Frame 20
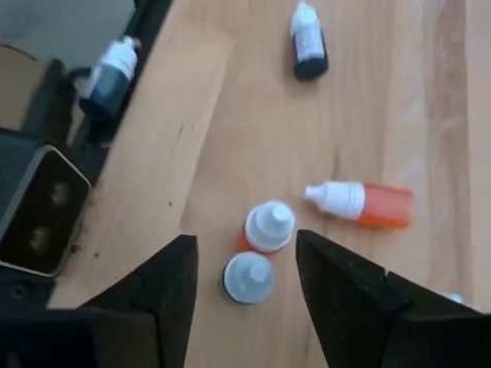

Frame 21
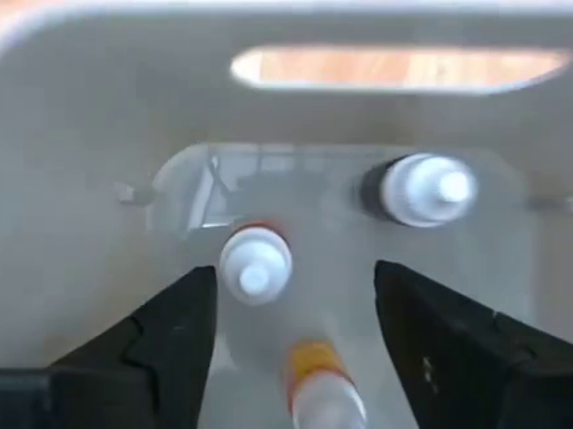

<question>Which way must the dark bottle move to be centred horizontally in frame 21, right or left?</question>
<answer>Left.</answer>
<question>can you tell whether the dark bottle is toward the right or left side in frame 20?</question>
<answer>Left.</answer>
